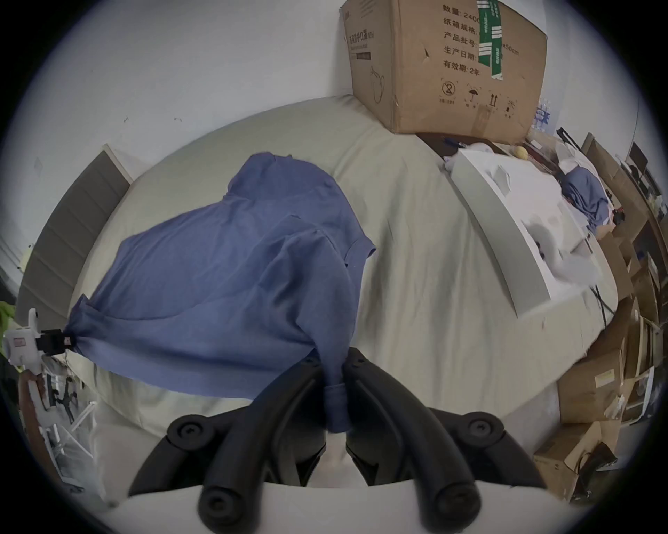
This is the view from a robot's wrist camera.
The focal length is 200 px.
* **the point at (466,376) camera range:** 15.4 cm.
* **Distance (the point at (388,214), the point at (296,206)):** 13.1 cm.
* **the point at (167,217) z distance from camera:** 36.9 cm.
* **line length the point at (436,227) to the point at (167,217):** 57.4 cm.
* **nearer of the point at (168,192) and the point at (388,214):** The point at (388,214).
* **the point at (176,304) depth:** 21.8 cm.
